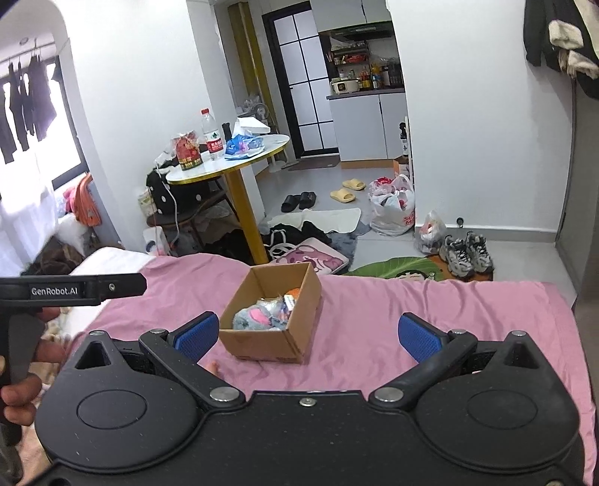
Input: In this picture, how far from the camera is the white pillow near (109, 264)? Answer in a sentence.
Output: The camera's distance to the white pillow near (109, 264) comes out to 0.99 m.
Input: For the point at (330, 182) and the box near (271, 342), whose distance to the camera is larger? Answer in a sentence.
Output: Comparing the box near (271, 342) and the point at (330, 182), the more distant object is the point at (330, 182).
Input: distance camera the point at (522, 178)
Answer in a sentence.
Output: Measured from the camera, the point at (522, 178) is 1.04 m away.
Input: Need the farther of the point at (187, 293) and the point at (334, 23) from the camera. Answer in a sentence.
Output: Checking the point at (187, 293) against the point at (334, 23), the farther from the camera turns out to be the point at (334, 23).
